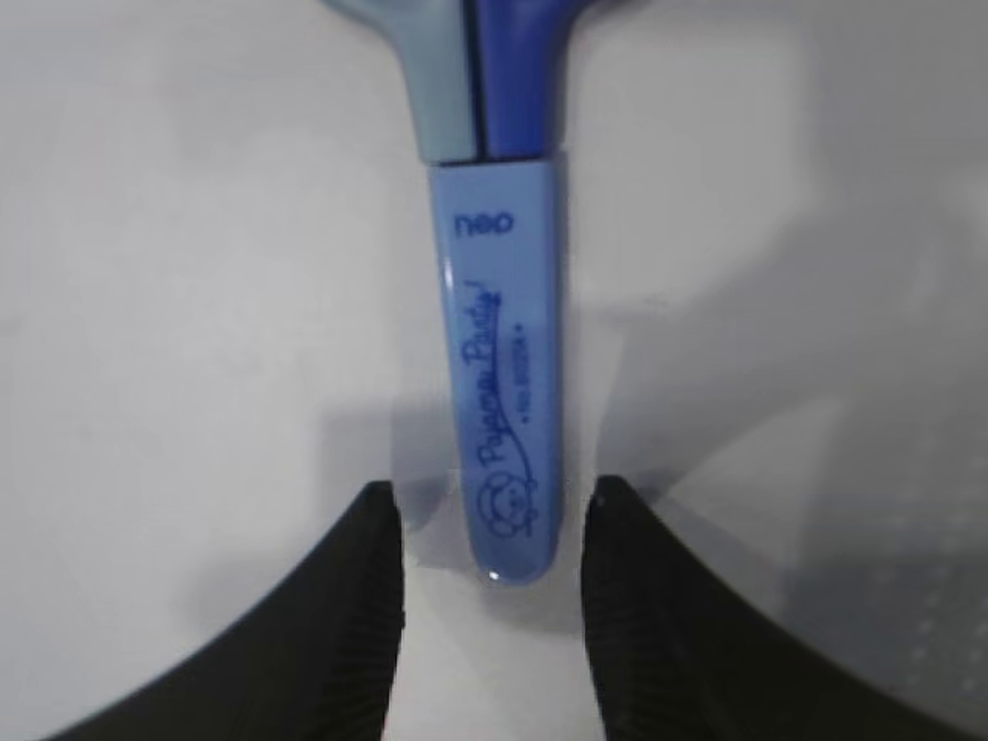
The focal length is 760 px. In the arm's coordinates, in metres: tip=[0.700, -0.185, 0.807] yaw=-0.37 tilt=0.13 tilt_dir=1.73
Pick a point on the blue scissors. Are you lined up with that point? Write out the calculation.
Blue scissors: pixel (497, 386)
Where the gripper would land: (490, 497)
Gap right in the picture ≈ 0.001 m
Gap up in the picture ≈ 0.019 m
Picture right, in the arm's axes = (cos(yaw), sin(yaw)) = (cos(-0.37), sin(-0.37)) = (0.932, -0.362)
Picture up, in the arm's axes = (-sin(yaw), cos(yaw)) = (0.362, 0.932)
Move = gap right * picture right + gap up * picture up = 0.001 * (0.932, -0.362) + 0.019 * (0.362, 0.932) = (0.008, 0.017) m
New position = tip + move = (0.700, -0.185) + (0.008, 0.017) = (0.708, -0.168) m
Distance to move = sqrt(0.008^2 + 0.017^2) = 0.019 m
Lined up (within 0.02 m)? 0.019 < 0.02, so yes
